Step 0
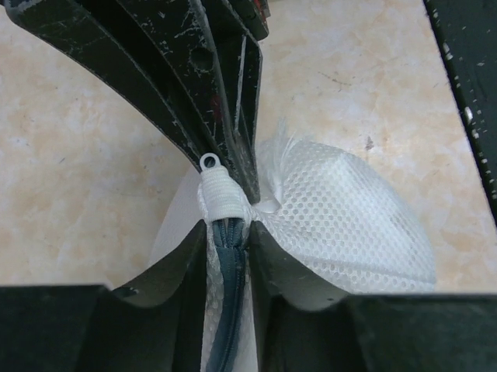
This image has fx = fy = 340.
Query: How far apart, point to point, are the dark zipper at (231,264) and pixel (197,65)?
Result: 0.080 m
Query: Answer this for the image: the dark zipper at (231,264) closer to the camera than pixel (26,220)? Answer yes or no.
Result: Yes
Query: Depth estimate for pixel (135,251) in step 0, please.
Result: 0.281 m
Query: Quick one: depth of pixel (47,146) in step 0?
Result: 0.317 m
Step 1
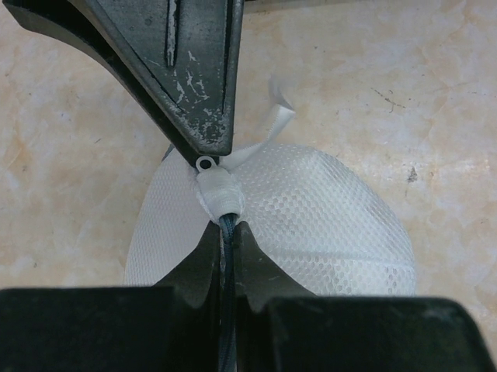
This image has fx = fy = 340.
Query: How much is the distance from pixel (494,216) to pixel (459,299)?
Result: 0.065 m
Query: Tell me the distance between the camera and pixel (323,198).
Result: 0.184 m
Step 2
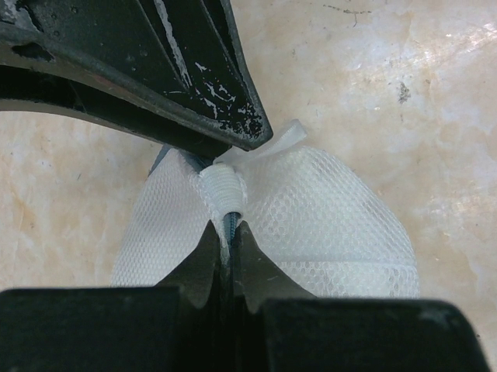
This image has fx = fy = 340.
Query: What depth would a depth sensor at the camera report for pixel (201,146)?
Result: 0.150 m
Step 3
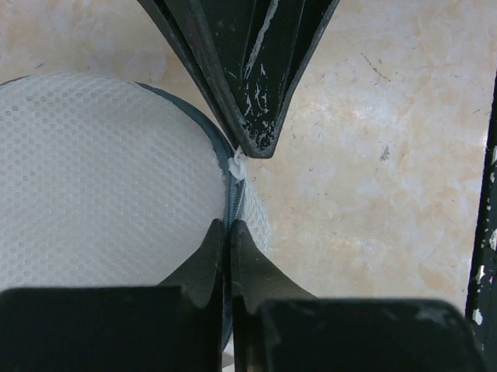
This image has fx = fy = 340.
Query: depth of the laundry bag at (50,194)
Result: 0.148 m
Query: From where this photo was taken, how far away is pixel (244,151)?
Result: 0.138 m
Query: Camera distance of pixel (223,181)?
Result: 0.149 m
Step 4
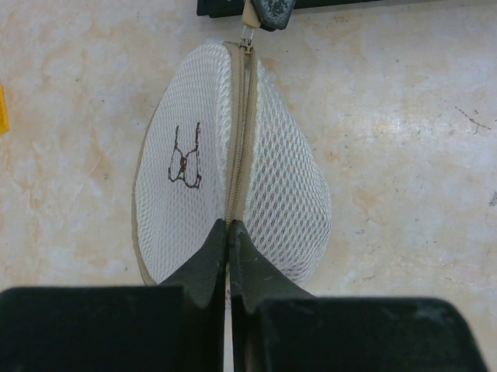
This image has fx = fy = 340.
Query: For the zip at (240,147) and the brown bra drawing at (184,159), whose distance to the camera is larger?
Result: The brown bra drawing
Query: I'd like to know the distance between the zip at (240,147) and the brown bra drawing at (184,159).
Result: 0.044 m
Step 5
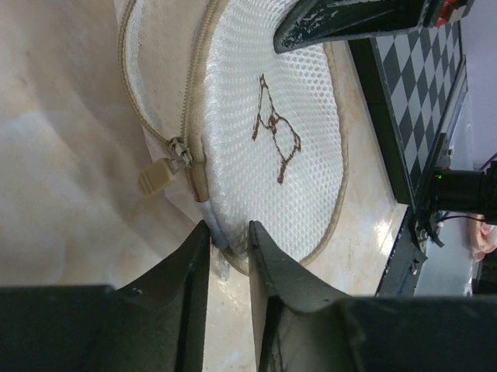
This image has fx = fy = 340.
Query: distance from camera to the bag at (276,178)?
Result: 0.181 m
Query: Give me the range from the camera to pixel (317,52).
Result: 0.223 m
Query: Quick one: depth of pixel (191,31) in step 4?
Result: 0.357 m
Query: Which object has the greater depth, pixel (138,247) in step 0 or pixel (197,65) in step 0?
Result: Pixel (138,247) in step 0
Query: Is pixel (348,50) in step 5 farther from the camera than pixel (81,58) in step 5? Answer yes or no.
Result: Yes
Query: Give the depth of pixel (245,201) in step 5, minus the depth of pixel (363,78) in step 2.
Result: -0.067 m
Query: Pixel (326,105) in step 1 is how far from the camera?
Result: 0.294 m
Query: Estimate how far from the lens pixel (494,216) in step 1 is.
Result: 0.250 m
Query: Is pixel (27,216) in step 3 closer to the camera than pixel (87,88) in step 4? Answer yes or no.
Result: Yes
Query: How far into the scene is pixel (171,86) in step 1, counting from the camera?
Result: 0.115 m
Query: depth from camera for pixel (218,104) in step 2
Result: 0.115 m
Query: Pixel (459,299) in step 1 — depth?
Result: 0.239 m
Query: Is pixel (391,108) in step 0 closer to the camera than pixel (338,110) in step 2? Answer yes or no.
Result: No
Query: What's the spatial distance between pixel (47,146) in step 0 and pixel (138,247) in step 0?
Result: 0.143 m
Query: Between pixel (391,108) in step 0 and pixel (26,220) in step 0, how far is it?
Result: 0.345 m
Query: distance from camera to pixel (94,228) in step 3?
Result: 0.150 m
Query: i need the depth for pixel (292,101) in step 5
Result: 0.203 m
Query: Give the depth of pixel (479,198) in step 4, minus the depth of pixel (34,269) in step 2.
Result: -0.052 m
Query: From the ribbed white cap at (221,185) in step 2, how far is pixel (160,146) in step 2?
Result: 0.164 m
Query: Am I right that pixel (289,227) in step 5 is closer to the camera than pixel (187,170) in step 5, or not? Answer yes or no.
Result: No
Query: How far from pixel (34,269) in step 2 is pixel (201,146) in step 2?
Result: 0.292 m
